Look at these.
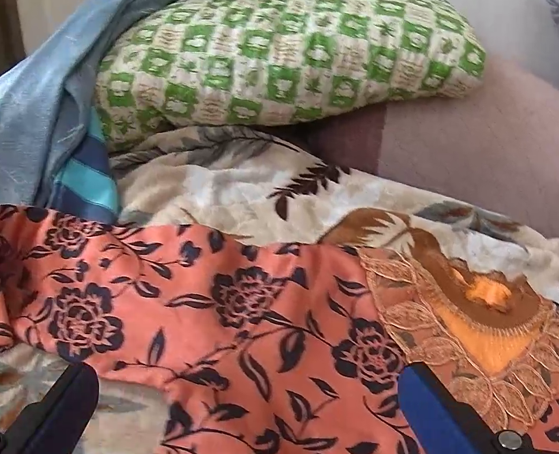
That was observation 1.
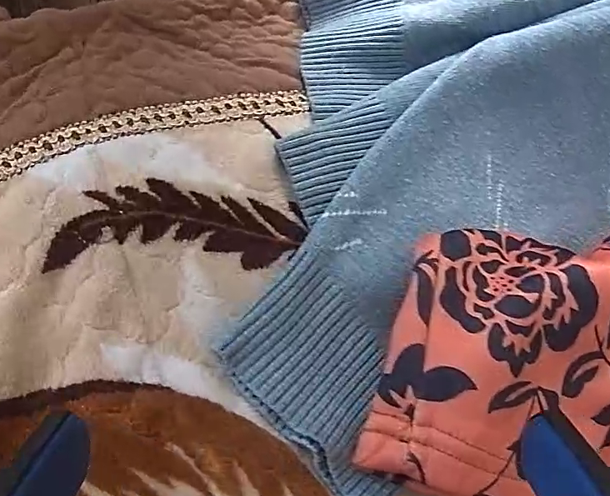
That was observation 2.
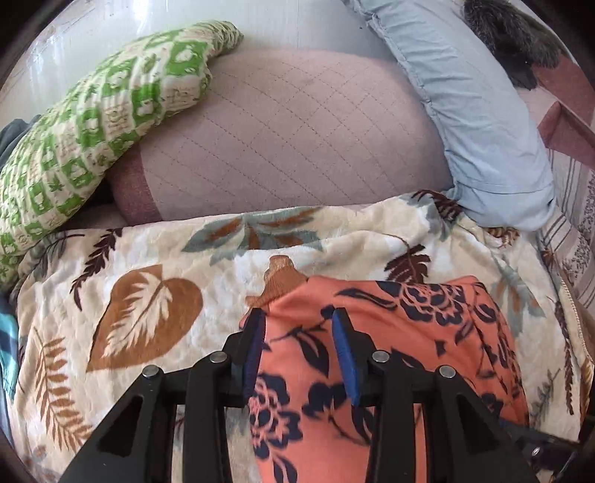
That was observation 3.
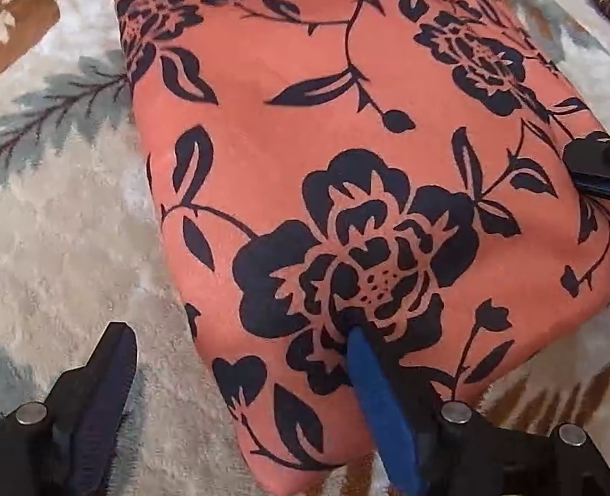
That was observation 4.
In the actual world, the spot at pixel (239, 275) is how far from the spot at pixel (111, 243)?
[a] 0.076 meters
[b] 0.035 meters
[a]
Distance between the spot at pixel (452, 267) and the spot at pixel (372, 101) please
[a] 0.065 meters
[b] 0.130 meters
[a]
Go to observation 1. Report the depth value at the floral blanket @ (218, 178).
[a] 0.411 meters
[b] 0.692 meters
[a]
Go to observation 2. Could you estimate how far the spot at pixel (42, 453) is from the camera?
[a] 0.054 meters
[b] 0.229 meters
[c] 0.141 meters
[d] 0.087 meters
[d]
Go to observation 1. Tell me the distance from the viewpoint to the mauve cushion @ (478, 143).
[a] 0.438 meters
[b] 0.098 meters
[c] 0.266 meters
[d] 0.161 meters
[a]
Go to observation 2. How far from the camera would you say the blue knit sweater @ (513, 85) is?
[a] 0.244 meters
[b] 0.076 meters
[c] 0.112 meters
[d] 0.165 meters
[a]
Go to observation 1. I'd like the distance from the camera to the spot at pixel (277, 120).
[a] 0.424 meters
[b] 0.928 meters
[a]
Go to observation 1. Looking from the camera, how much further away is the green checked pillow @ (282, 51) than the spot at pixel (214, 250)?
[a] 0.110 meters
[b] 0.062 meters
[b]
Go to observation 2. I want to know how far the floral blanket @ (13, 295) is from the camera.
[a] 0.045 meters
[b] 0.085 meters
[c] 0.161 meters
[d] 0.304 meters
[c]
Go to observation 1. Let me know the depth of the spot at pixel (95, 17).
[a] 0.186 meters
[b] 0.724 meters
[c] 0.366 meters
[c]
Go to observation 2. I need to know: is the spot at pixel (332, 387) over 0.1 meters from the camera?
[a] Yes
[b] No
[a]
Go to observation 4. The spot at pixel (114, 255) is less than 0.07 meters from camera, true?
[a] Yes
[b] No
[b]
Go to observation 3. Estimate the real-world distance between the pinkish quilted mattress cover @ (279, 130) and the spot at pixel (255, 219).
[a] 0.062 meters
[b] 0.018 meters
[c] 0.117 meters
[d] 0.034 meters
[c]
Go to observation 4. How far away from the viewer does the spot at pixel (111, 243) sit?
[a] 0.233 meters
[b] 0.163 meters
[b]
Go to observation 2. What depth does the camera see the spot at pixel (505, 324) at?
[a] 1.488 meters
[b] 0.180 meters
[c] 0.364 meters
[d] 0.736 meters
[b]
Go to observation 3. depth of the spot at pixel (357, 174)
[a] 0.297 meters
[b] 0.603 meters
[a]
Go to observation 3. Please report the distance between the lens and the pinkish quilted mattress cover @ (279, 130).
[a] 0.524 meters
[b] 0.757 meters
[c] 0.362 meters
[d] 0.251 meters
[d]
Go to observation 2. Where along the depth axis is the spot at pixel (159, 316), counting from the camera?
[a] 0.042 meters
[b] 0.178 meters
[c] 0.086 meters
[b]
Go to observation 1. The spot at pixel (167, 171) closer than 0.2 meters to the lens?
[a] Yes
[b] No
[b]
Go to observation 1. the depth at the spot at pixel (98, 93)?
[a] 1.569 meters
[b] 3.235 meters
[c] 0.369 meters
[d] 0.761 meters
[c]
